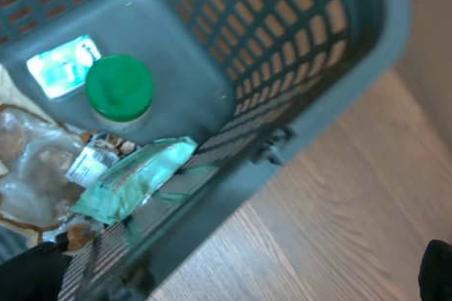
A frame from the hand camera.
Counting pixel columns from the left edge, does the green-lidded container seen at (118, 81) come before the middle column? yes
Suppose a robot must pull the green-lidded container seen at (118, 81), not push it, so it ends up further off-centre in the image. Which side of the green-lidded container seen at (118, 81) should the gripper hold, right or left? left
